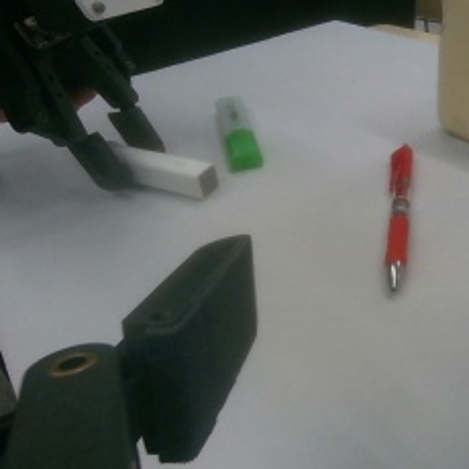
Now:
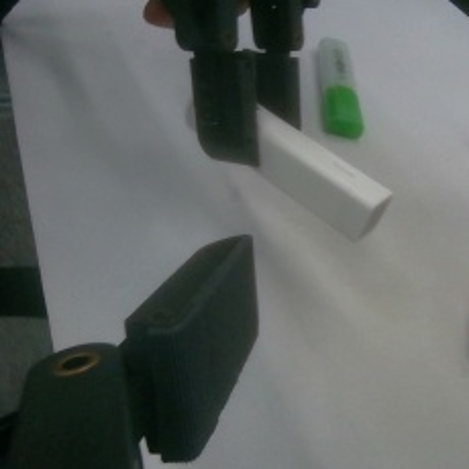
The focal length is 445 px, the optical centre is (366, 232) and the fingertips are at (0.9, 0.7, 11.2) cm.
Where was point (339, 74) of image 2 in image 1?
[233, 122]
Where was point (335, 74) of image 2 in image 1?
[230, 123]
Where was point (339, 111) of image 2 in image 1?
[235, 149]
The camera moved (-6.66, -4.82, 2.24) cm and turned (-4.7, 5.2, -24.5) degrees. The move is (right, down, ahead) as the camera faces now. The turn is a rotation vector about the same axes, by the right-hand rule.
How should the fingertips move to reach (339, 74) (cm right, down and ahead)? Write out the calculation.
In image 1: (233, 122)
Lens distortion: small
Without the rotation = (233, 122) rotated by (4.7, -5.2, 24.5) degrees = (254, 23)
Parallax in x = 254 - 339 = -85 px
Pixels from centre = 254 - 366 = -112 px
Depth = (focal length * move right - pixels from centre * move ahead) / parallax = (445 * (-6.66) - (-112) * 2.24) / (-85) = (-2963.7 - (-250.88)) / (-85) = -2712.82 / (-85) = 31.9 cm
Right of the camera = (x - centre x) * depth / focal length = (339 - 366) * 31.9 / 445 = -1.9 cm
Down from the camera = (y - centre y) * depth / focal length = (74 - 232) * 31.9 / 445 = -11.3 cm
Offset = (right, down, depth) - fingertips = (-1.9, -11.3, 31.9) - (0.9, 0.7, 11.2) = (-2.8, -12.0, 20.7) cm
Between the fingers? no
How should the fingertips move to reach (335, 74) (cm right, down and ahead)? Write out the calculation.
In image 1: (230, 123)
Lens distortion: small
Without the rotation = (230, 123) rotated by (4.7, -5.2, 24.5) degrees = (251, 22)
Parallax in x = 251 - 335 = -84 px
Pixels from centre = 251 - 366 = -115 px
Depth = (focal length * move right - pixels from centre * move ahead) / parallax = (445 * (-6.66) - (-115) * 2.24) / (-84) = (-2963.7 - (-257.6)) / (-84) = -2706.1 / (-84) = 32.2 cm
Right of the camera = (x - centre x) * depth / focal length = (335 - 366) * 32.2 / 445 = -2.2 cm
Down from the camera = (y - centre y) * depth / focal length = (74 - 232) * 32.2 / 445 = -11.4 cm
Offset = (right, down, depth) - fingertips = (-2.2, -11.4, 32.2) - (0.9, 0.7, 11.2) = (-3.1, -12.1, 21.0) cm
Between the fingers? no
